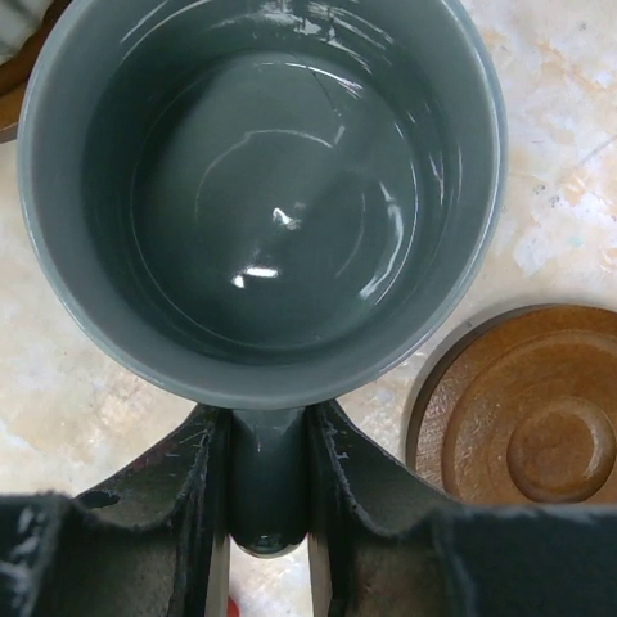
Euclidean distance to the ribbed grey mug at <262, 144> from fingertips (m) = 0.06
